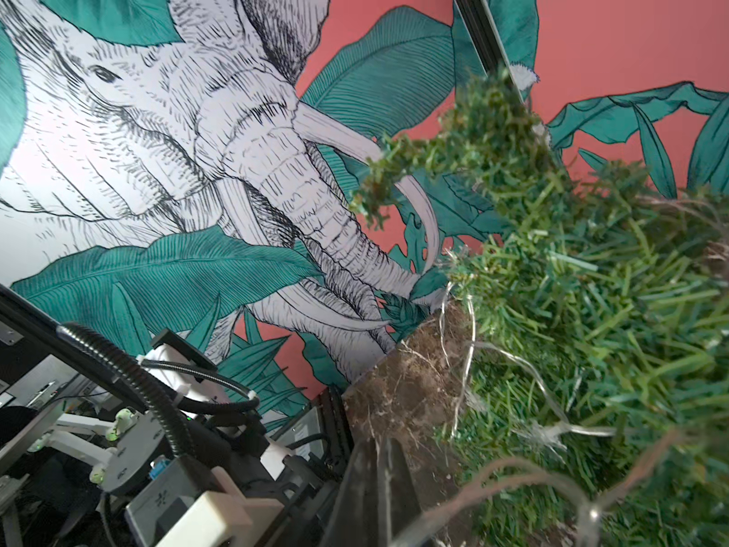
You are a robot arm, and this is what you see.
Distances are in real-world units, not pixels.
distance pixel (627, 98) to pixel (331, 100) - 52 centimetres.
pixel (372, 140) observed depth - 65 centimetres.
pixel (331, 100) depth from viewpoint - 61 centimetres.
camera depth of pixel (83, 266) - 58 centimetres.
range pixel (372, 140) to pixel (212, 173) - 32 centimetres.
